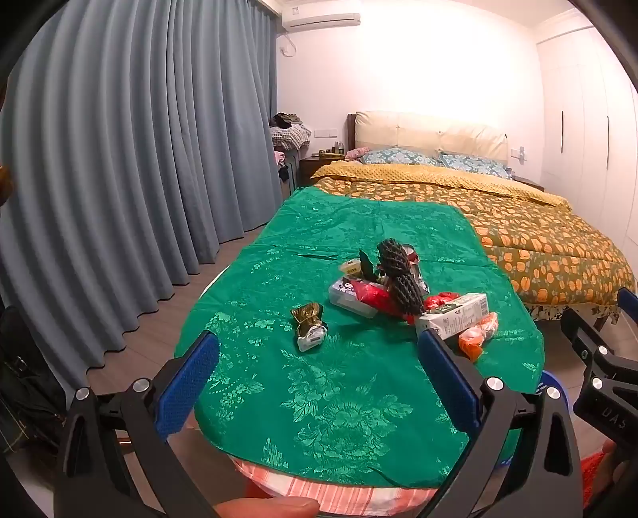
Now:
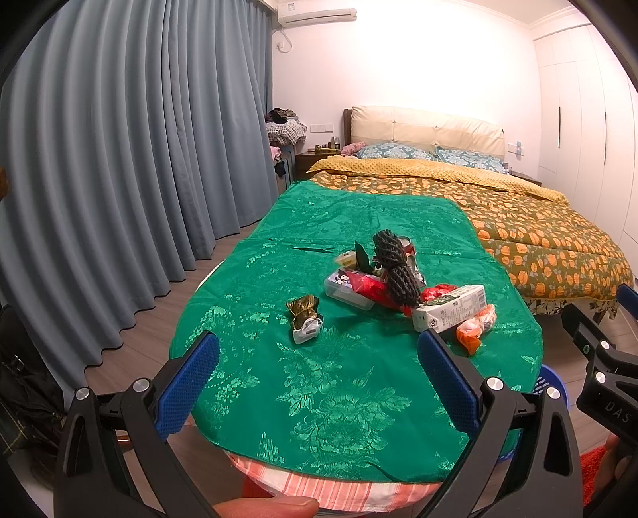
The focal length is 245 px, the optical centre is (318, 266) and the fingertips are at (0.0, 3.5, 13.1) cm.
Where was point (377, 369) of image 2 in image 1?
[380, 376]
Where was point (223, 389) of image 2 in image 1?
[227, 395]
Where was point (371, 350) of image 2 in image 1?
[375, 358]
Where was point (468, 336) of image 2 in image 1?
[470, 344]
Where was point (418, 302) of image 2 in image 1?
[421, 311]
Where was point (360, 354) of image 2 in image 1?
[363, 362]
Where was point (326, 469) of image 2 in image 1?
[329, 474]
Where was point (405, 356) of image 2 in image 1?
[408, 364]
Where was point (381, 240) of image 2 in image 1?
[385, 249]
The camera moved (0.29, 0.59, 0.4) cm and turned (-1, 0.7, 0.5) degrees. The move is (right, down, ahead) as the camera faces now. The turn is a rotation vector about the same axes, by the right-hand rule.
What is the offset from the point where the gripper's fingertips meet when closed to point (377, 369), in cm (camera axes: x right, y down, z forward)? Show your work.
Match in image 1: (380, 376)
Lens distortion: small
With the camera's turn undone = (380, 376) rotated by (1, -0.7, -0.5) degrees = (377, 370)
Disparity in y = 370 - 369 = 1 px, too small to triangulate
Depth by eye ~ 29.1 cm
Right of the camera ~ 7.6 cm
Down from the camera ~ 13.3 cm
Offset = (right, down, depth) - fingertips = (7.6, 13.3, 29.1) - (0.0, 3.5, 13.1) = (7.6, 9.8, 16.0) cm
Would the fingertips close on that exact spot? no
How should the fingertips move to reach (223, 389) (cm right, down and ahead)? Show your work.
Match in image 1: (227, 395)
Lens distortion: too large to triangulate
Depth by eye ~ 27.0 cm
Right of the camera ~ -12.3 cm
Down from the camera ~ 15.8 cm
Offset = (right, down, depth) - fingertips = (-12.3, 15.8, 27.0) - (0.0, 3.5, 13.1) = (-12.3, 12.3, 13.9) cm
Would the fingertips close on that exact spot? no
